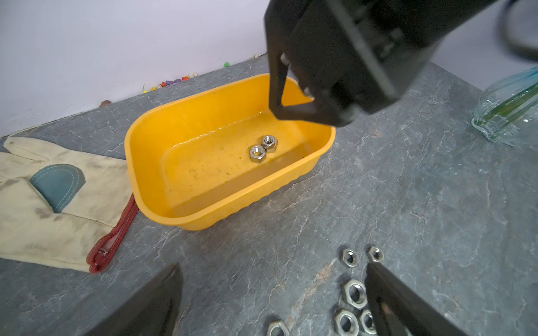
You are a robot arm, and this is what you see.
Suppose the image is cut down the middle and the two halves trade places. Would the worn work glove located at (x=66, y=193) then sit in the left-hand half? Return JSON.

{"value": "no"}

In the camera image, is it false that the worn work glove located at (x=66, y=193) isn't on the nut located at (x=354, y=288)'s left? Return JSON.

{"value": "yes"}

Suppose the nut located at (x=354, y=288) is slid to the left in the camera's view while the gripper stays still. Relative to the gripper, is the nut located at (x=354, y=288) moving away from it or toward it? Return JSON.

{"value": "toward it"}

